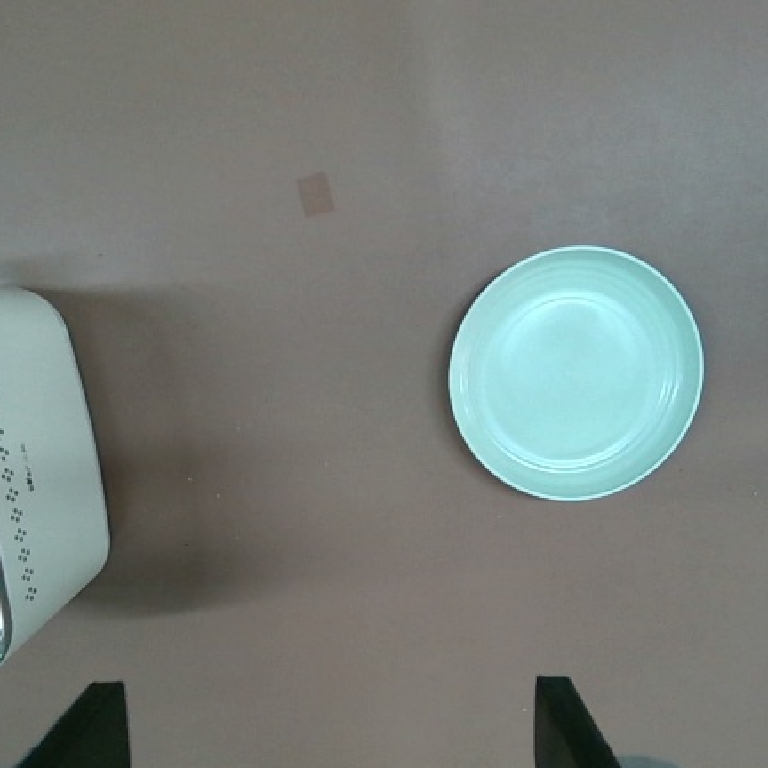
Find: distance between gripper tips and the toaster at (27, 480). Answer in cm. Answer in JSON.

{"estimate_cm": 35.4}

